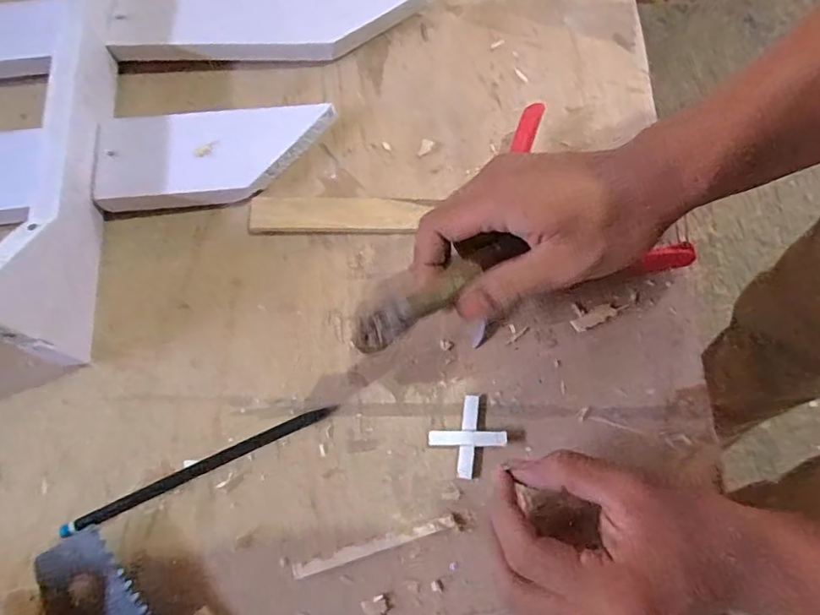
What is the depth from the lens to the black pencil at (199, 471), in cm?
33.6
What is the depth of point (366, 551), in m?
0.316
